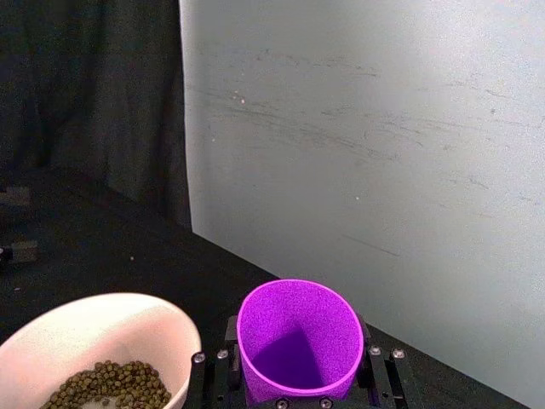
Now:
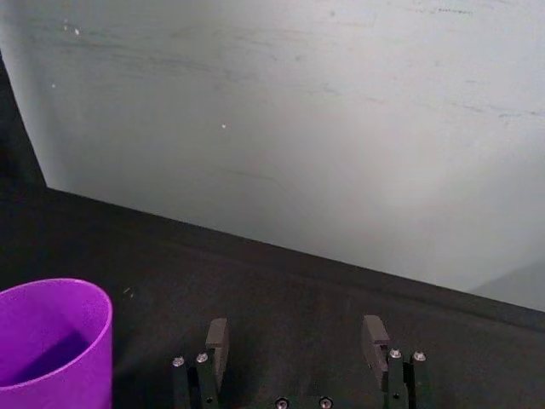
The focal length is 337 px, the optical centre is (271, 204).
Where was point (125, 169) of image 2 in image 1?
[256, 218]
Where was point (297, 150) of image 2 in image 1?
[429, 233]
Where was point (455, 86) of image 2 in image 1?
out of view
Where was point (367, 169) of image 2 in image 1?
[508, 268]
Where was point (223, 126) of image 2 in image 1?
[357, 198]
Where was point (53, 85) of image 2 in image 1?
[213, 140]
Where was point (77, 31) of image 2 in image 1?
[243, 101]
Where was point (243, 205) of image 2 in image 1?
[361, 274]
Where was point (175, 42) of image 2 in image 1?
[326, 119]
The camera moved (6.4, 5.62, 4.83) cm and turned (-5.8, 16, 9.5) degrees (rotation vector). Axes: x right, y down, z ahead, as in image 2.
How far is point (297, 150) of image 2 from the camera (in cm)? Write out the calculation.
Match in image 1: (429, 233)
Lens distortion: small
Without the rotation = (429, 233) rotated by (5.8, -16, -9.5) degrees = (325, 181)
Shift in y = 181 − 150 = 31 px
Pixels from centre = 181 − 204 = -23 px
Depth = (focal length × move down − pixels from centre × move ahead) ÷ shift = (337 × 5.62 − (-23) × 4.83) ÷ 31 = (1893.94 − (-111.09)) ÷ 31 = 2005.03 ÷ 31 = 64.7 cm
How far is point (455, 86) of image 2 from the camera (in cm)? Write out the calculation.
Match in image 1: out of view, so can't triangulate
Depth by eye ≈ 52.1 cm
